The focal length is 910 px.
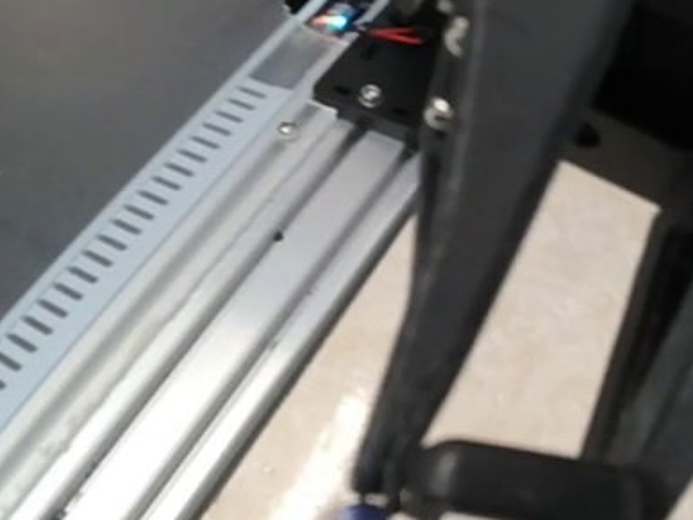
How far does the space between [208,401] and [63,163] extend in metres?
0.168

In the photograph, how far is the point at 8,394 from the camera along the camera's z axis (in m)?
0.381

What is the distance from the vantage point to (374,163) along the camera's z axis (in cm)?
45.2

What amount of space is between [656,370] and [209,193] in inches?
14.11

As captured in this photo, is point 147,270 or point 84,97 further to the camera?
point 84,97

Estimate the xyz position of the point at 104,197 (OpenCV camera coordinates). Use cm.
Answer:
(-12.1, -3.1, 44.8)

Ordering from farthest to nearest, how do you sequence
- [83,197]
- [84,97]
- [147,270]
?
[84,97] → [83,197] → [147,270]

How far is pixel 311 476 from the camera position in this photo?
13.91 inches

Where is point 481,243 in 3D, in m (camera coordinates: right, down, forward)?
(0.015, -0.002, 0.102)

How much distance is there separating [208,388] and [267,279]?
0.060m

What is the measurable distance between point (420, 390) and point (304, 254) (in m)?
0.319

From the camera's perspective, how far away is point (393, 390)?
0.339 ft

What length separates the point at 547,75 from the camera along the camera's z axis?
10.2cm

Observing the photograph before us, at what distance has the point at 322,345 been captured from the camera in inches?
15.39

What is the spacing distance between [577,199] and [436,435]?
143mm

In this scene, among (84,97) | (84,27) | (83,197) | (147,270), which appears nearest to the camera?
(147,270)

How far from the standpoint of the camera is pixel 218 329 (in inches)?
15.63

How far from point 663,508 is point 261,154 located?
379 millimetres

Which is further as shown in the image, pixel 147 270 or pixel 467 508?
pixel 147 270

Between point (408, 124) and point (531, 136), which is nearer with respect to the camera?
point (531, 136)

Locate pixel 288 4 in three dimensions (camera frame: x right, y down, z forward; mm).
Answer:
(-35, -154, 537)

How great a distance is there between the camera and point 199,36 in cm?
52.2

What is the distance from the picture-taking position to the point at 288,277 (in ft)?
1.353
